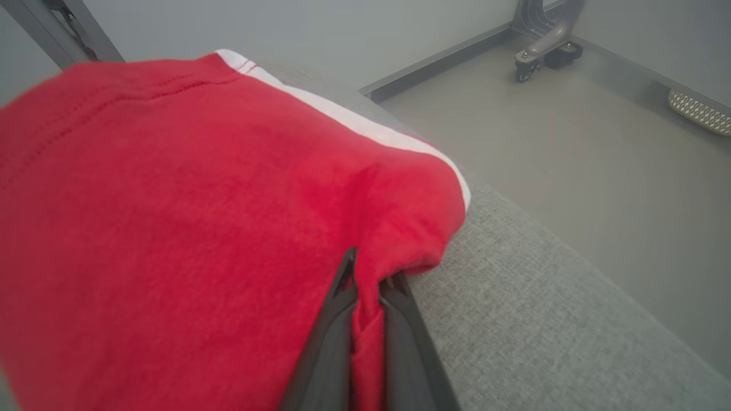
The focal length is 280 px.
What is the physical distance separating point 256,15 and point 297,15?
0.069m

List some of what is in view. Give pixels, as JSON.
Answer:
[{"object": "red garment", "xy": [200, 199]}, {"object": "table", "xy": [542, 319]}]

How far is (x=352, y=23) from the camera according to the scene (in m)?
0.520

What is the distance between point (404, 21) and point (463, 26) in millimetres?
190

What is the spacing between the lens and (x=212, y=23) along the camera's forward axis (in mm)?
407

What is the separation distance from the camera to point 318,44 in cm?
51.6

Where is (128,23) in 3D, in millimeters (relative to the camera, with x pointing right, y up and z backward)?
(-306, 268, -354)

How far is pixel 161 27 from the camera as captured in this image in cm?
37.7

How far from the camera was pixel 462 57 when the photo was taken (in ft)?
2.555

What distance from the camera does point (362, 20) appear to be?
52.8cm

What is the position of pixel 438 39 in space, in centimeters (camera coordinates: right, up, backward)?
(17.5, 44.2, -65.5)

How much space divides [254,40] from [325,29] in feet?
0.425

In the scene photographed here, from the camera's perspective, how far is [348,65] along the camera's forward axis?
22.87 inches

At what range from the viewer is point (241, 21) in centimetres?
42.4
